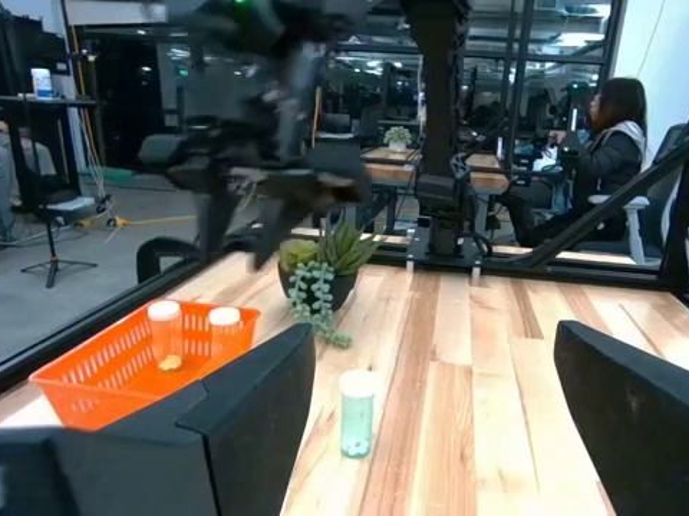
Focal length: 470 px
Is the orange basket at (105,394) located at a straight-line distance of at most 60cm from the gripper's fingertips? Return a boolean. true
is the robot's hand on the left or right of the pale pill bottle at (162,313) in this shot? right
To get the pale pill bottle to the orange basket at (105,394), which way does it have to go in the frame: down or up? down
